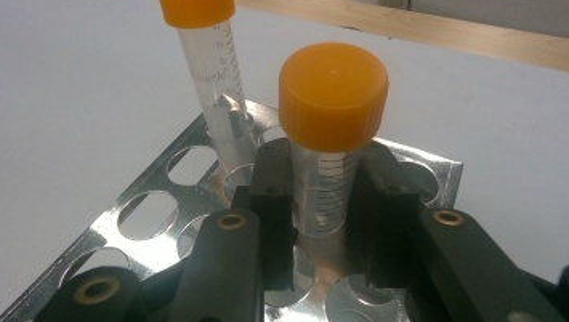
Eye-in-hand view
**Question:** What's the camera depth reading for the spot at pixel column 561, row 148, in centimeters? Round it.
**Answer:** Approximately 22 cm.

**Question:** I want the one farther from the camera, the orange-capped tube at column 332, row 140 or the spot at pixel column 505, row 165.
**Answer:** The spot at pixel column 505, row 165.

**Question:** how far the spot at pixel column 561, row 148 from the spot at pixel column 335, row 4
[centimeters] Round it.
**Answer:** Approximately 29 cm.

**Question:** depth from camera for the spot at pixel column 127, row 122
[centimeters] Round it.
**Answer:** Approximately 26 cm.

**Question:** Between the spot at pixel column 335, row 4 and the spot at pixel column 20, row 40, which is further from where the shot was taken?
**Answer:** The spot at pixel column 335, row 4.

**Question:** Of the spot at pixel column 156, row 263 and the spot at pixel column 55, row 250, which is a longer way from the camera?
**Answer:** The spot at pixel column 55, row 250.

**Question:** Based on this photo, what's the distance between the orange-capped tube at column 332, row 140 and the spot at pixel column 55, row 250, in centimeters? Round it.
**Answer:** Approximately 19 cm.

